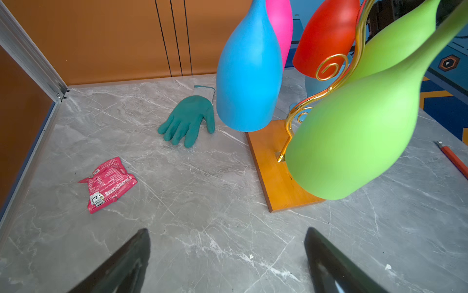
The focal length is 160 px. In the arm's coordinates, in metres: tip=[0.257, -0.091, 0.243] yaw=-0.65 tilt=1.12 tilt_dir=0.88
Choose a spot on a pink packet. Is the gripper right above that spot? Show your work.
Pink packet: pixel (108, 182)
Spot straight below the gripper: (215, 265)
Gap right in the picture ≈ -0.215 m
Gap up in the picture ≈ 0.126 m
Picture right, in the arm's axes = (cos(yaw), sin(yaw)) = (cos(-0.65), sin(-0.65)) = (0.796, -0.605)
Picture up, in the arm's axes = (-sin(yaw), cos(yaw)) = (0.605, 0.796)
Move = gap right · picture right + gap up · picture up = -0.215 · (0.796, -0.605) + 0.126 · (0.605, 0.796) = (-0.095, 0.230) m
Goal = tip + move = (0.257, -0.091) + (-0.095, 0.230) = (0.162, 0.139) m
Length of the move = √((-0.095)² + 0.230²) = 0.249 m
Lined up (within 0.02 m)? 0.249 ≥ 0.02, so no
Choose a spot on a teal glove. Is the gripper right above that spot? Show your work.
Teal glove: pixel (188, 120)
Spot straight below the gripper: (215, 265)
Gap right in the picture ≈ -0.082 m
Gap up in the picture ≈ 0.289 m
Picture right, in the arm's axes = (cos(yaw), sin(yaw)) = (cos(-0.65), sin(-0.65)) = (0.796, -0.605)
Picture up, in the arm's axes = (-sin(yaw), cos(yaw)) = (0.605, 0.796)
Move = gap right · picture right + gap up · picture up = -0.082 · (0.796, -0.605) + 0.289 · (0.605, 0.796) = (0.110, 0.280) m
Goal = tip + move = (0.257, -0.091) + (0.110, 0.280) = (0.367, 0.189) m
Length of the move = √(0.110² + 0.280²) = 0.301 m
Lined up (within 0.02 m)? 0.301 ≥ 0.02, so no
